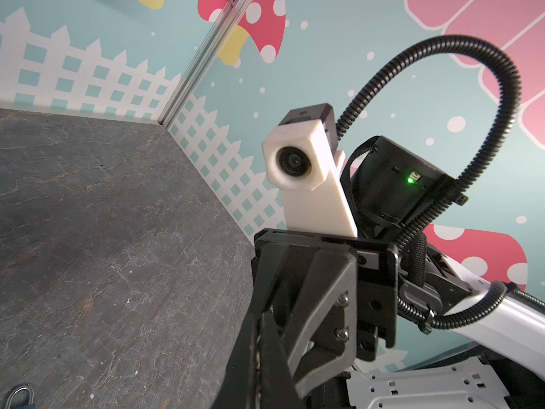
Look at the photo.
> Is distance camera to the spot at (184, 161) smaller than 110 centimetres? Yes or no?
yes
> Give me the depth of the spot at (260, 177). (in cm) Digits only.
69.0
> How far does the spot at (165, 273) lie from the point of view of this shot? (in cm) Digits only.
42.8
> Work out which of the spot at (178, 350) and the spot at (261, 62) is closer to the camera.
spot at (178, 350)
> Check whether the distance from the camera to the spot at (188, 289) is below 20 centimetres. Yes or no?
no
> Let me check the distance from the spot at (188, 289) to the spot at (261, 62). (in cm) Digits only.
57.0
